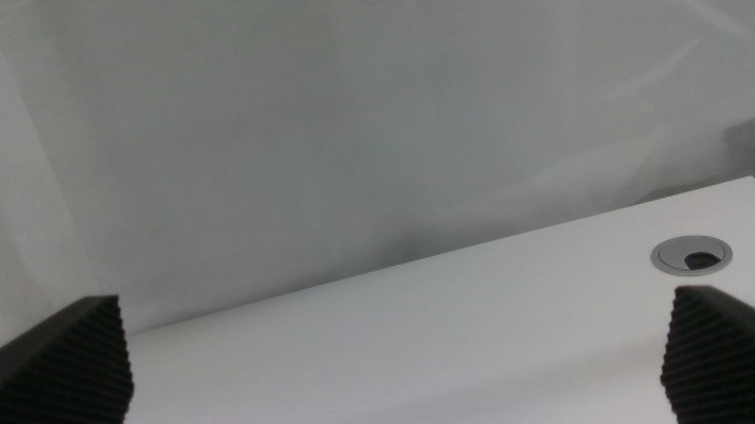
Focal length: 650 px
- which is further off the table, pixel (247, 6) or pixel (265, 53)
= pixel (247, 6)
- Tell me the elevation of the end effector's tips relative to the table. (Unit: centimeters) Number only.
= 22.0
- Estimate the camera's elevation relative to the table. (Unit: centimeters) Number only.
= 28.9
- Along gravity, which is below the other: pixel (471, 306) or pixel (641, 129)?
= pixel (471, 306)
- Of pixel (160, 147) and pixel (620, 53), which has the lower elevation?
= pixel (620, 53)
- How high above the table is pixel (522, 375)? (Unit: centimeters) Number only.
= 0.0
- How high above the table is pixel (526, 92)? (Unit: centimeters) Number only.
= 12.1
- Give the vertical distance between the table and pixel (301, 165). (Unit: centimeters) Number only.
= 11.5
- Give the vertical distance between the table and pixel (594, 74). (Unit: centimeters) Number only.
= 11.9
